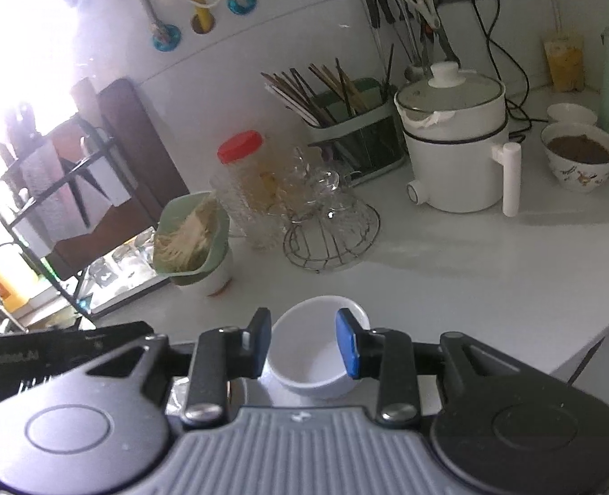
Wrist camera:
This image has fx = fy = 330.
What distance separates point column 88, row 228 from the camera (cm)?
52.2 centimetres
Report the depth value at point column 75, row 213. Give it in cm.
49.3 centimetres
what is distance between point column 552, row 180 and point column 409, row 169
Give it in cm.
27.8 centimetres
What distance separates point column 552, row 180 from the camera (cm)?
44.2 centimetres
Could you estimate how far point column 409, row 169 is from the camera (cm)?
61.0 centimetres
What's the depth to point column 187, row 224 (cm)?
45.9 centimetres
